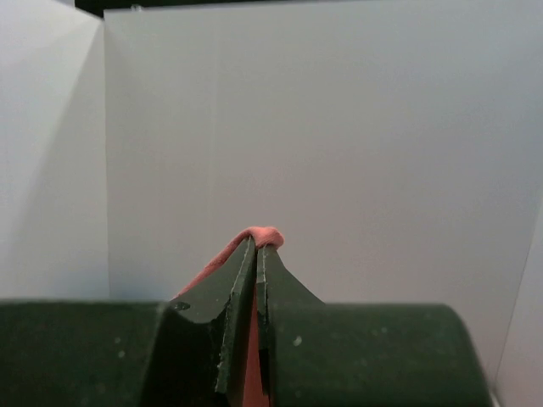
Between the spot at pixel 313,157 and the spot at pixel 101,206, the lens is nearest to the spot at pixel 313,157.
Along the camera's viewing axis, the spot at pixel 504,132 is 72.0 centimetres out.
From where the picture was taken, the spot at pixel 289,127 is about 88.2 centimetres away.
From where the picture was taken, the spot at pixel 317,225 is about 90.3 centimetres away.
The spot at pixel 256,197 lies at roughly 95.0 centimetres from the camera.
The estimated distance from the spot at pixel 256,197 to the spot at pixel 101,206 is 54.5 centimetres.
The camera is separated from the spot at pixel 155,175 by 104.6 centimetres.
